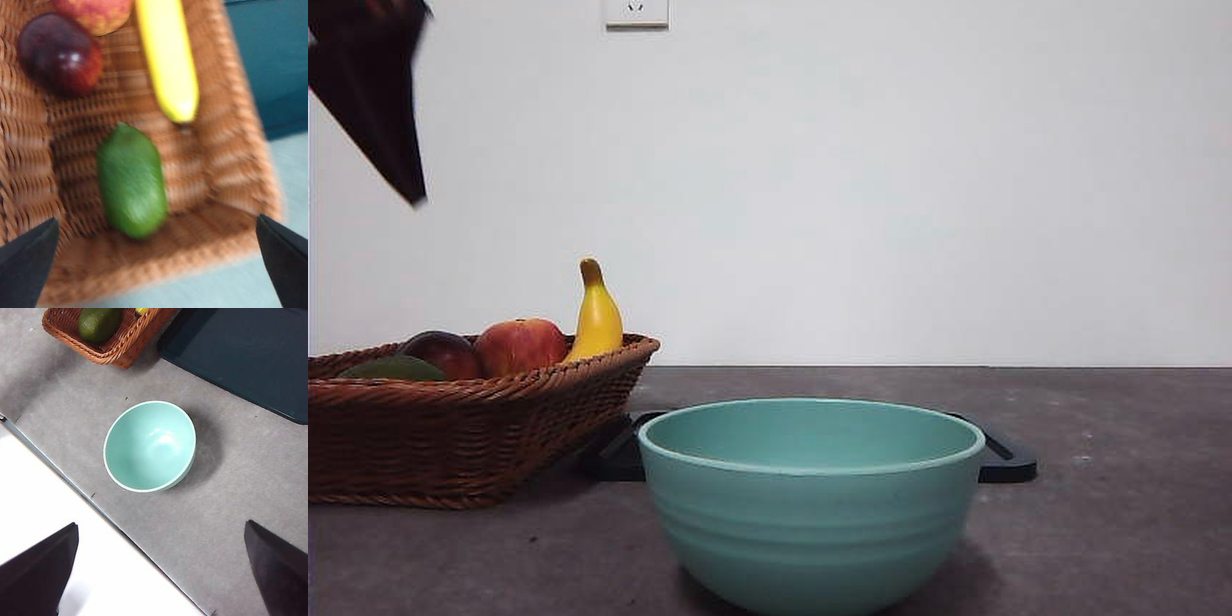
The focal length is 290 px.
What's the camera depth reading for the bowl near (149, 446) in mm? Answer: 404
For this image, determine the depth of the spot at (6, 366). [mm] Answer: 581
What's the z-distance of the spot at (219, 574) from the camera in mm? Answer: 331
